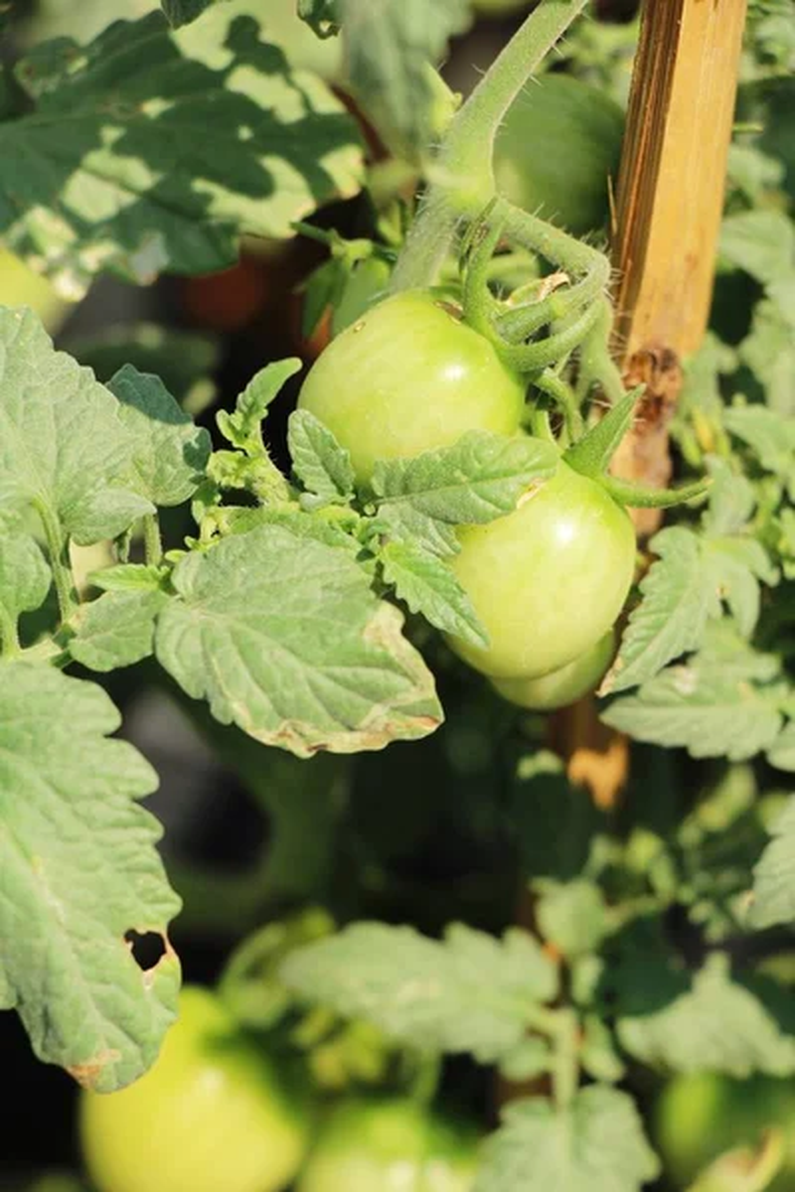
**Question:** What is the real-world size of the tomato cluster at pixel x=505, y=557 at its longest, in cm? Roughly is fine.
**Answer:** 10 centimetres

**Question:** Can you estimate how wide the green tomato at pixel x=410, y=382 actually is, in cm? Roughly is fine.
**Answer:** 5 centimetres

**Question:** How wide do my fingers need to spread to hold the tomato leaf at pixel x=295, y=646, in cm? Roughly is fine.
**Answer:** 4 centimetres

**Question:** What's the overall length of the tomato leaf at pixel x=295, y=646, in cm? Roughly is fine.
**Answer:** 6 centimetres

